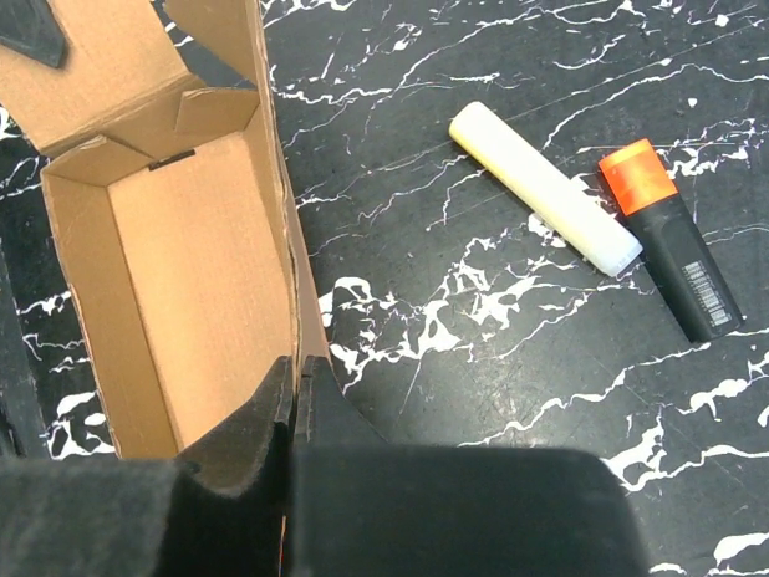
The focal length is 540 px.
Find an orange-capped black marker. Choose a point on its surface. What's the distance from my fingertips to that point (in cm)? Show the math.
Where the fingertips would meet: at (300, 368), depth ≈ 14.9 cm
Orange-capped black marker: at (682, 266), depth ≈ 26.5 cm
Ahead = object depth - fingertip depth = 26.5 - 14.9 = 11.6 cm
Right of the fingertips ≈ 18.3 cm
Down from the fingertips ≈ -3.6 cm
Distance = √(ahead² + right² + down²) = √(11.6² + 18.3² + (-3.6)²) = 22.0 cm
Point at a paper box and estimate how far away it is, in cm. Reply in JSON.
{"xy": [164, 177], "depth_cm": 30.8}
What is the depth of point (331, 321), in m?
0.30
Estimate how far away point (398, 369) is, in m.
0.30
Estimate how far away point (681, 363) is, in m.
0.27
